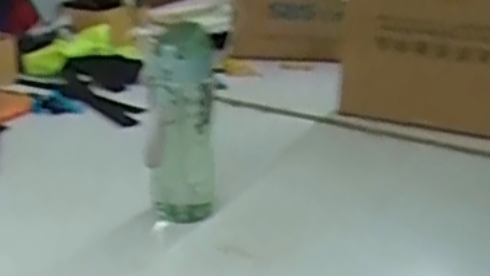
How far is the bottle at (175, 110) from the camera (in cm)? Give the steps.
Endpoints: (179, 23), (180, 223)
Physical size ≈ 22.0 cm
Size in the image = √((180 − 179)² + (223 − 23)²) = 200 px
Focal length ≈ 750 px
Distance = focal length × physical size / size in the image = 750 × 22.0 / 200 = 82.5 cm
